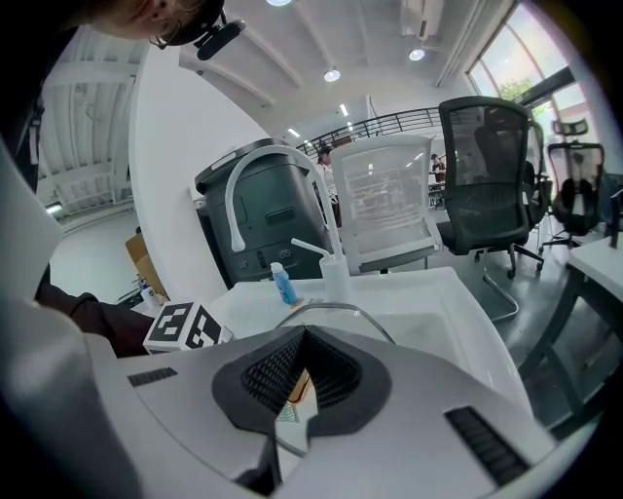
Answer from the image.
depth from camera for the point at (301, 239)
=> roughly 624 millimeters
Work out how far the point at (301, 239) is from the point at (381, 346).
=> roughly 571 millimeters
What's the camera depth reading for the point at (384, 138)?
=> roughly 405 millimeters
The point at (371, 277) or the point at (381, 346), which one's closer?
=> the point at (381, 346)
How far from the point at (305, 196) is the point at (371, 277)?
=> roughly 446 millimeters
